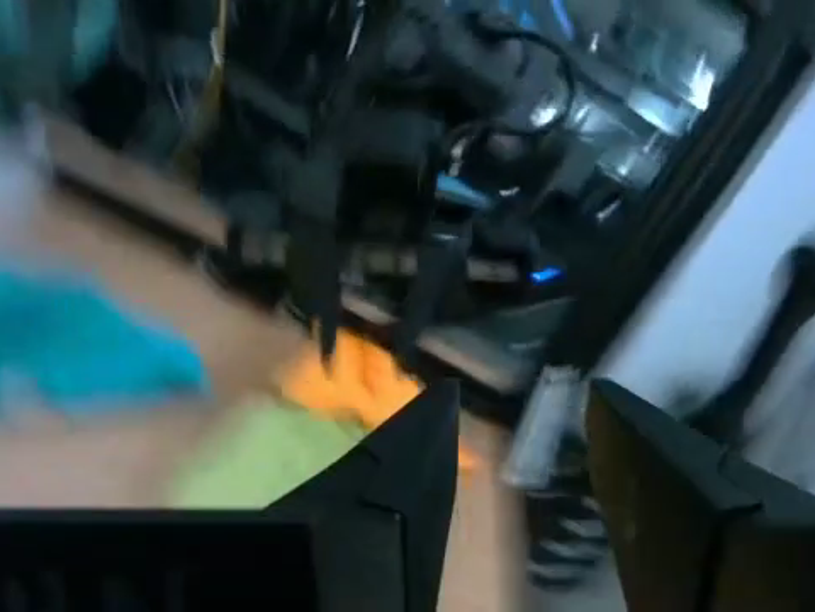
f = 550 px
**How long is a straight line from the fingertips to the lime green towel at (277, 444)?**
approx. 36.0 cm

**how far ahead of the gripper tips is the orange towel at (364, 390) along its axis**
approx. 37.0 cm

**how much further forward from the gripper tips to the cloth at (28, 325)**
approx. 27.2 cm

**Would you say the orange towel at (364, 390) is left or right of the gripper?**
left

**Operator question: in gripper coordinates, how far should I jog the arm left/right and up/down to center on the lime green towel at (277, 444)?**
16.4 cm to the left, 18.4 cm down

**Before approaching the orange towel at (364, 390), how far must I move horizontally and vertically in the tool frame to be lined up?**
11.9 cm to the left, 19.4 cm down

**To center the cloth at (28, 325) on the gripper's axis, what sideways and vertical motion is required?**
33.9 cm to the left, 9.0 cm down

